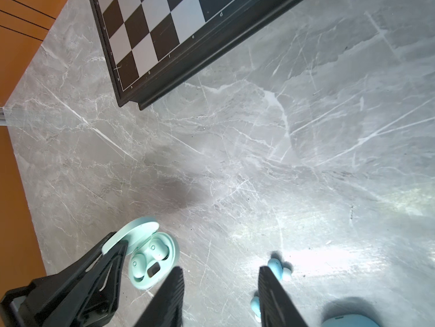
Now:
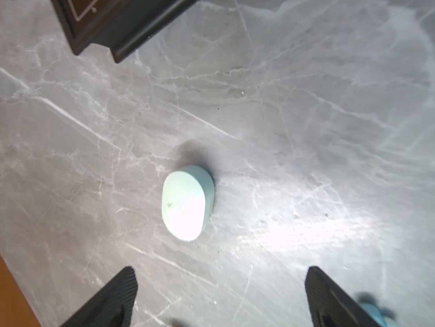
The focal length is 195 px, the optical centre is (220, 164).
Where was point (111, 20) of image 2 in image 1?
[139, 91]
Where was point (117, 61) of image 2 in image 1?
[141, 109]
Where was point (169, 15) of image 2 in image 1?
[169, 88]
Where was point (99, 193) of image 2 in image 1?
[121, 191]
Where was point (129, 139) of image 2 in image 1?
[143, 154]
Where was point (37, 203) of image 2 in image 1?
[76, 200]
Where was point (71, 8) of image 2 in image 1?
[120, 85]
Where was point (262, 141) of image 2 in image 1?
[214, 155]
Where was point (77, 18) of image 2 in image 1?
[123, 90]
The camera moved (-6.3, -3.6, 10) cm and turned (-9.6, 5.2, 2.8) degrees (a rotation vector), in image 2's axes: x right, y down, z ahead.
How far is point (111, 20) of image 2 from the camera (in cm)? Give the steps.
Match in image 1: (139, 91)
Lens distortion: small, but non-square pixels can throw off triangulation
Depth: about 12.8 cm
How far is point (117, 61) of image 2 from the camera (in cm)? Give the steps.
Match in image 1: (141, 109)
Lens distortion: small, but non-square pixels can throw off triangulation
Depth: about 17.2 cm
